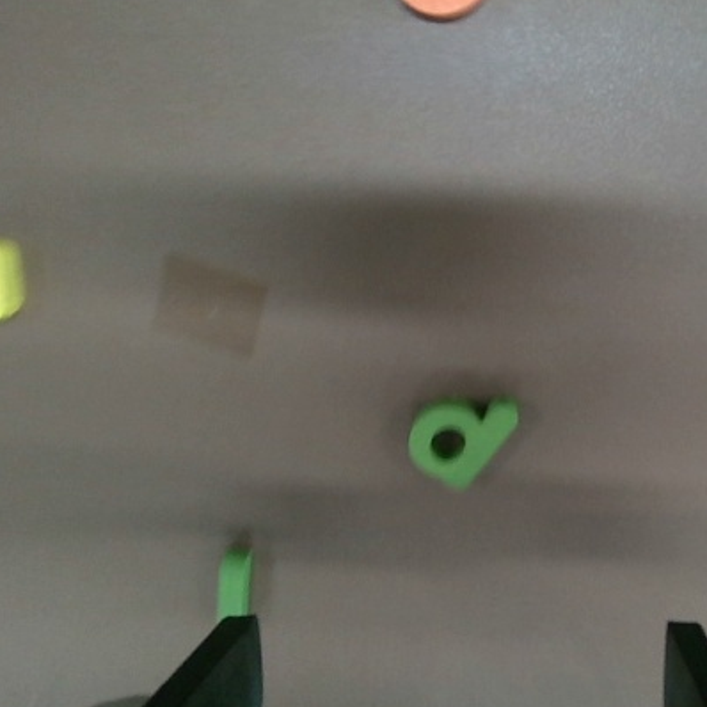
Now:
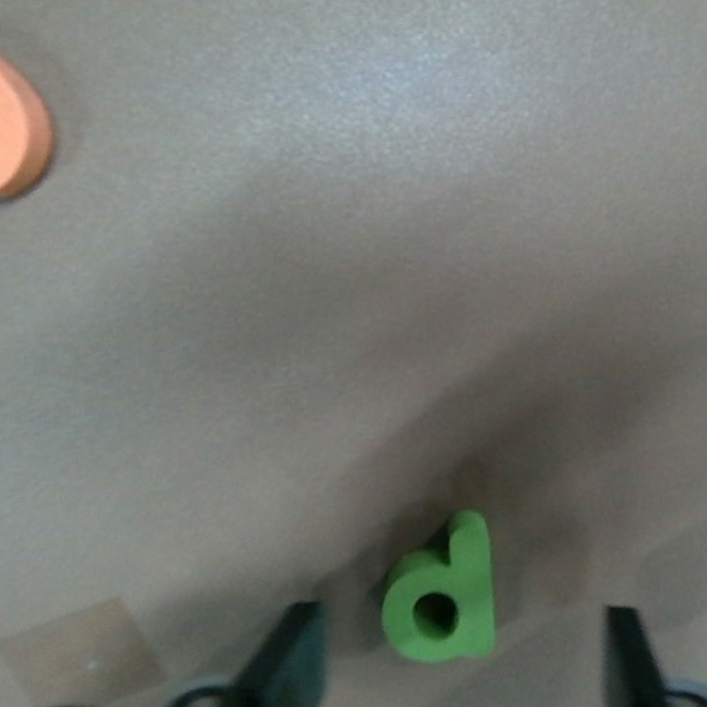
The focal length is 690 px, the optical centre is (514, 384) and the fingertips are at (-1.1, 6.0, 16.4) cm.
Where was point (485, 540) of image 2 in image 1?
[512, 425]
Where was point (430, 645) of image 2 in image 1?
[429, 458]
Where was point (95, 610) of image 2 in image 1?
[240, 281]
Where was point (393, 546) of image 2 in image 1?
[451, 384]
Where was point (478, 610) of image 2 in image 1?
[474, 460]
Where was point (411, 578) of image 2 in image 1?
[452, 414]
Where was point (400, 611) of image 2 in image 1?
[430, 428]
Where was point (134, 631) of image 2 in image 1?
[256, 314]
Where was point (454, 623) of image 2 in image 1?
[453, 457]
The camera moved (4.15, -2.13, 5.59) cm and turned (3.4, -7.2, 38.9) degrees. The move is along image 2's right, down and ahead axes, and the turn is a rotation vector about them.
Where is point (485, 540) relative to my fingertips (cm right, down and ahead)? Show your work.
Same point in image 1: (512, 425)
Lens distortion: small
With the camera's turn undone = (512, 425) rotated by (-3.4, 7.2, -38.9) degrees = (633, 427)
Shift in x = 633 - 485 = 148 px
Pixels from centre = 633 - 514 = 119 px
Depth = (focal length · move right - pixels from centre · move ahead) / shift = (690 · 4.15 - 119 · 5.59) / 148 = (2863.5 - 665.21) / 148 = 2198.29 / 148 = 14.9 cm
Right of the camera = (x - centre x) · depth / focal length = (485 - 514) · 14.9 / 690 = -0.6 cm
Down from the camera = (y - centre y) · depth / focal length = (540 - 384) · 14.9 / 690 = 3.4 cm
Offset = (right, down, depth) - fingertips = (-0.6, 3.4, 14.9) - (-1.1, 6.0, 16.4) = (0.5, -2.6, -1.5) cm
Between the fingers? no
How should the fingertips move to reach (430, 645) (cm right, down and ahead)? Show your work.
Same point in image 1: (429, 458)
Lens distortion: small
With the camera's turn undone = (429, 458) rotated by (-3.4, 7.2, -38.9) degrees = (588, 505)
Shift in x = 588 - 430 = 158 px
Pixels from centre = 588 - 514 = 74 px
Depth = (focal length · move right - pixels from centre · move ahead) / shift = (690 · 4.15 - 74 · 5.59) / 158 = (2863.5 - 413.66) / 158 = 2449.84 / 158 = 15.5 cm
Right of the camera = (x - centre x) · depth / focal length = (430 - 514) · 15.5 / 690 = -1.9 cm
Down from the camera = (y - centre y) · depth / focal length = (645 - 384) · 15.5 / 690 = 5.9 cm
Offset = (right, down, depth) - fingertips = (-1.9, 5.9, 15.5) - (-1.1, 6.0, 16.4) = (-0.8, -0.1, -0.9) cm
Between the fingers? yes
